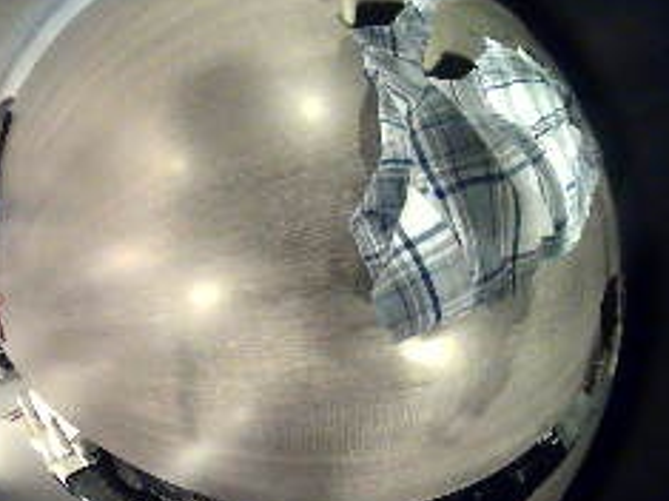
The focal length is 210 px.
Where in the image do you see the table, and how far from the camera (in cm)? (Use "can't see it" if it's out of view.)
<160, 217>, 11.1 cm
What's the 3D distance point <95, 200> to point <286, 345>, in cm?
20.6 cm
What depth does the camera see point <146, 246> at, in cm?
11.0 cm
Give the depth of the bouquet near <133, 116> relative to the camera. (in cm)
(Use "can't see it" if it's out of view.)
can't see it
